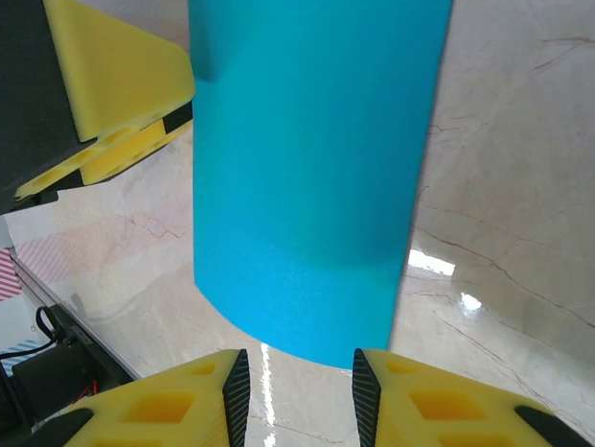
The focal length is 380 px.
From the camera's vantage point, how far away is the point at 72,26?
90mm

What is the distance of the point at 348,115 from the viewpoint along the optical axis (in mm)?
107

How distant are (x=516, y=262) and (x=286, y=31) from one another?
3.54 inches

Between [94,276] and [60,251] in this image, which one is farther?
[60,251]

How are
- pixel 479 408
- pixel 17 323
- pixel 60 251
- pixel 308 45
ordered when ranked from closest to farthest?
pixel 479 408
pixel 308 45
pixel 60 251
pixel 17 323

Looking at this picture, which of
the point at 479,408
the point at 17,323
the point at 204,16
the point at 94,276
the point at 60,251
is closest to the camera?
the point at 479,408

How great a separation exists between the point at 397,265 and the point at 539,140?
5.0 cm

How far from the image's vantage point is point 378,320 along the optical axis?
12.4 cm

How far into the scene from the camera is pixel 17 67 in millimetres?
89

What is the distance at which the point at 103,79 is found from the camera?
0.316ft

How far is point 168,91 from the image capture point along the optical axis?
0.365 feet

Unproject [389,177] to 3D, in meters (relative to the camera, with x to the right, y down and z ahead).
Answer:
(0.026, -0.013, 0.106)

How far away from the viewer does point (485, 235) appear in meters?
0.095

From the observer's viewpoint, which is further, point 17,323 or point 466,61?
point 17,323

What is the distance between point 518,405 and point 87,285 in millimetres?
370

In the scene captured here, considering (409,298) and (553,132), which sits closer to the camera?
(553,132)

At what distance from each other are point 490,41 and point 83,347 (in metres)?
0.438

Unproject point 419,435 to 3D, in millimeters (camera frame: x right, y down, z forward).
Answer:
(18, 31, 55)

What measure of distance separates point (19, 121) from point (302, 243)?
0.087 meters

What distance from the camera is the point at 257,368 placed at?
18.7 centimetres

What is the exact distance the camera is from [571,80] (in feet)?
0.247

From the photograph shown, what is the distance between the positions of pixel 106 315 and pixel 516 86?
353mm

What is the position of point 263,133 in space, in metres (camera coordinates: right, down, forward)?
(-0.011, -0.030, 0.127)
